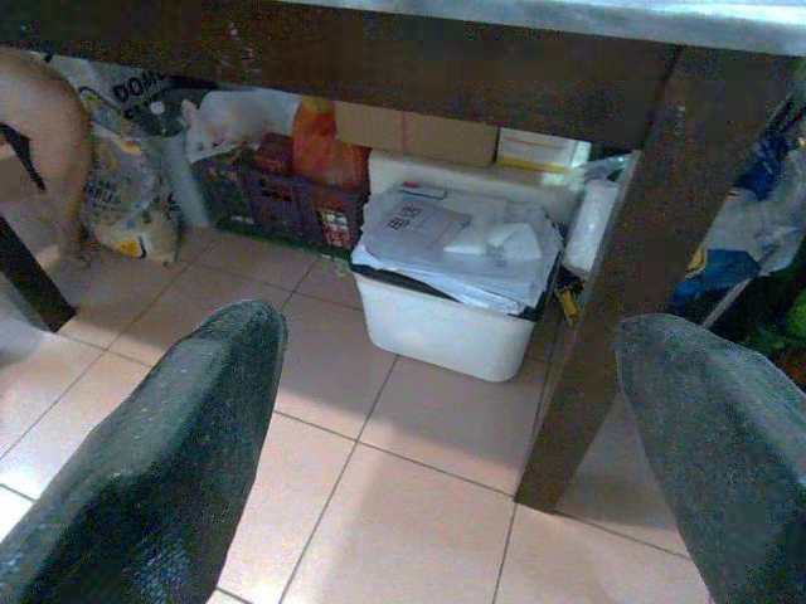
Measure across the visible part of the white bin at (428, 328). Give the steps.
Physical size ≈ 28.6 cm
Edge pixels: (365, 311), (523, 354)
Size in pixels = √((523 - 365)² + (354 - 311)²) = 164 px
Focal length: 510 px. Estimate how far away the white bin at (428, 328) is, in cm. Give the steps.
Depth = focal length × physical size / size in pixels = 510 × 28.6 / 164 = 88.9 cm
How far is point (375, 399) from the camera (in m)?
0.925
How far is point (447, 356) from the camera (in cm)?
93.0
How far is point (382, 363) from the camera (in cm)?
97.8
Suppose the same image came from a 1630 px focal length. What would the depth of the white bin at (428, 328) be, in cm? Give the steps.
Depth = focal length × physical size / size in pixels = 1630 × 28.6 / 164 = 284.3 cm
